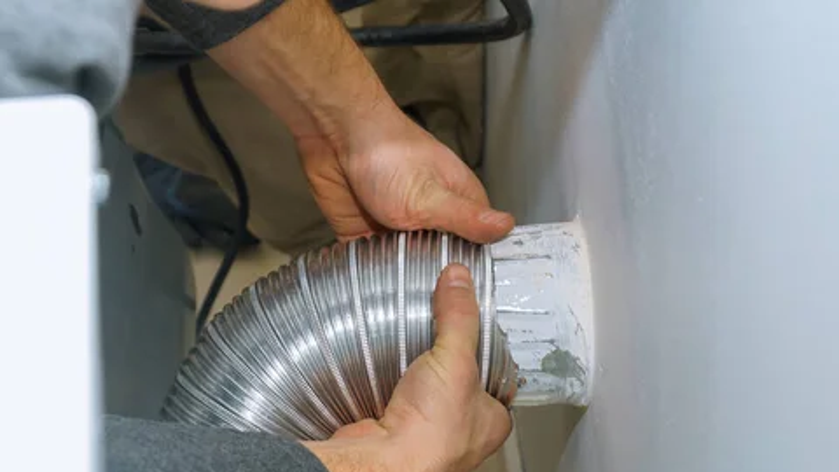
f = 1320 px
The direct distance between the point at column 193, row 383 and the white pipe at column 547, row 312 works out to 20.9 cm.
The distance from the camera to the white pipe at column 547, row 312 comes out to 75.2 cm.
Seen from the camera, the point at column 193, row 383 lies at a depth of 76.1 cm.
